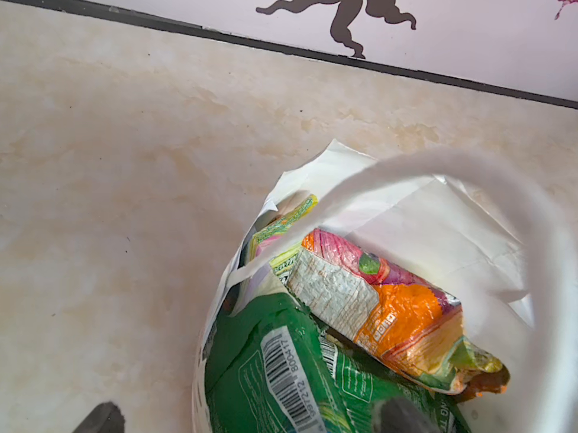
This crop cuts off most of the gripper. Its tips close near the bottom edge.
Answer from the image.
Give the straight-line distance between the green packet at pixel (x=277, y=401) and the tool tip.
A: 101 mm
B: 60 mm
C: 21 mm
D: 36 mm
B: 60 mm
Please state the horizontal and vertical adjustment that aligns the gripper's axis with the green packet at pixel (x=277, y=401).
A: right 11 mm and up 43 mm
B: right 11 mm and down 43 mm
B: right 11 mm and down 43 mm
